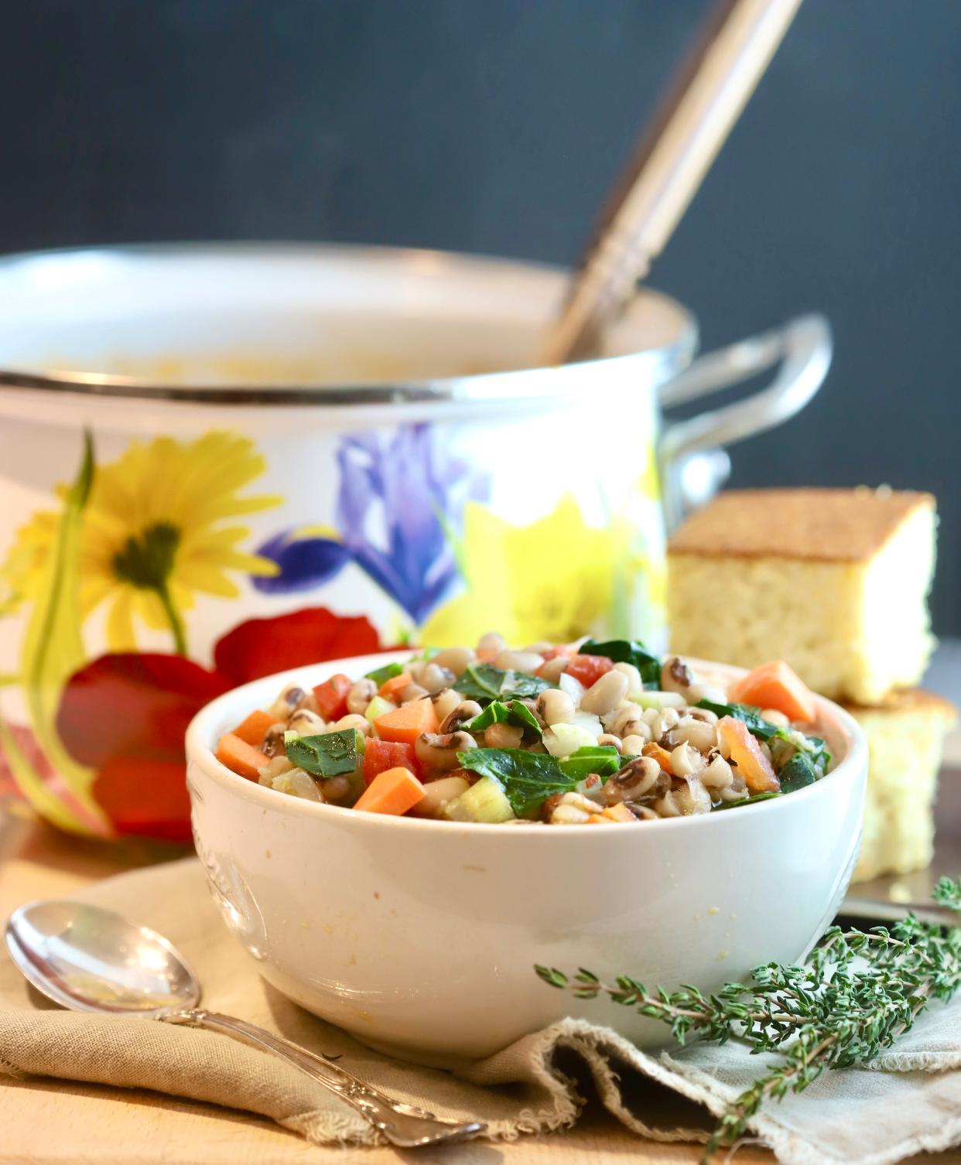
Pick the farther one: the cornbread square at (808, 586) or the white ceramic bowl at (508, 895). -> The farther one is the cornbread square.
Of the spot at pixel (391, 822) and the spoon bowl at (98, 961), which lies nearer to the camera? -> The spot at pixel (391, 822), it seems.
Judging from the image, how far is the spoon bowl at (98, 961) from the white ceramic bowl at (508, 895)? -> approx 4.8 inches
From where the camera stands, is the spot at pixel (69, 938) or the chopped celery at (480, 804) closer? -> The chopped celery at (480, 804) is nearer the lens.
